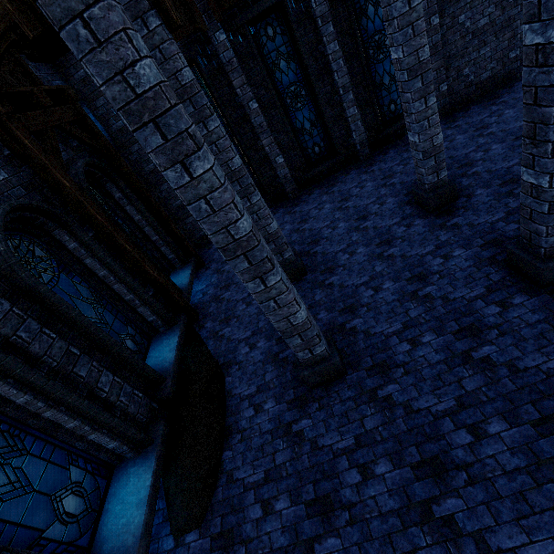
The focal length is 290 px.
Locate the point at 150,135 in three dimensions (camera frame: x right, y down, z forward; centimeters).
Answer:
(-118, -132, 270)

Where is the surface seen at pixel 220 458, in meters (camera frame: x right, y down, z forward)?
(-0.97, 3.11, 5.04)

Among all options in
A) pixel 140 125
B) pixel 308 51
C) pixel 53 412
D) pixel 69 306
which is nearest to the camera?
pixel 140 125

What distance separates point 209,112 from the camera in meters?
5.29

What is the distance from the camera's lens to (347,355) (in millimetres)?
5355

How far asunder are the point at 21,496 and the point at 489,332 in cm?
682

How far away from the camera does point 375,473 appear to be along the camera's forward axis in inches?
154

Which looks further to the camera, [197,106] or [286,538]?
[197,106]

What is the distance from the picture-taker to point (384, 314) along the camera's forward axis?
5620mm

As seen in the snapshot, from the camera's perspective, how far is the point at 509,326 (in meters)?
4.44

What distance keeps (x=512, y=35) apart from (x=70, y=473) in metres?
15.9

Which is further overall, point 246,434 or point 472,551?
point 246,434

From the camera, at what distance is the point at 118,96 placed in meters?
2.50

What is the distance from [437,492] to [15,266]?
6.40 m

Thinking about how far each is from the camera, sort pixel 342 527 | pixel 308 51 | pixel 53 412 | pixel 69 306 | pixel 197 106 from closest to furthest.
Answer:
pixel 342 527
pixel 53 412
pixel 69 306
pixel 197 106
pixel 308 51

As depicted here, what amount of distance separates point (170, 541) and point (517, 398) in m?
5.33

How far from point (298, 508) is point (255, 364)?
2.66m

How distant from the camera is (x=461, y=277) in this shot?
5.42m

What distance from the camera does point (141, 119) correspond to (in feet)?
8.60

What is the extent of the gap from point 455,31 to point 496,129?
3.57 metres

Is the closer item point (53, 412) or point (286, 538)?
point (286, 538)

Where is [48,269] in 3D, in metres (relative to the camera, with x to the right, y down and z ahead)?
(-4.36, -0.14, 5.56)

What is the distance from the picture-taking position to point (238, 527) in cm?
417
